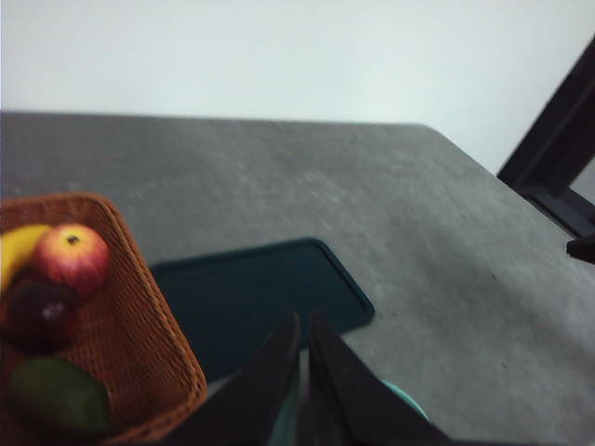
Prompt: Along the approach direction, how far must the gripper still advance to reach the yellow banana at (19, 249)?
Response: ~273 millimetres.

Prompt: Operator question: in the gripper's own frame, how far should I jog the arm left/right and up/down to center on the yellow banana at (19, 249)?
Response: 279 millimetres left, 97 millimetres down.

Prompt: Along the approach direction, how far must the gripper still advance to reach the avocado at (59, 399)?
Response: ~151 millimetres.

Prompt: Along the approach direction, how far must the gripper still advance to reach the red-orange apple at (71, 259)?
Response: ~253 millimetres.

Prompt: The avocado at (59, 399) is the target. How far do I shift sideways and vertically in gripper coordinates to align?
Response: 189 millimetres left, 168 millimetres down.

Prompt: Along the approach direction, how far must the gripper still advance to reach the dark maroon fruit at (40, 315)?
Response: ~202 millimetres.

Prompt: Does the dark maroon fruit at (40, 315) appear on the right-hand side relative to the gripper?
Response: No.

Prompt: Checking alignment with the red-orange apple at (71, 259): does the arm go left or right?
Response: Left.

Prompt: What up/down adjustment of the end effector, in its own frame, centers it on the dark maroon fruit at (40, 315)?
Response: 126 millimetres down.

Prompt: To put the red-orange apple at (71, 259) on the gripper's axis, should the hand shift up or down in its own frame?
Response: Down.

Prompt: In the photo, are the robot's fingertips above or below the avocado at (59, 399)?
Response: Above.

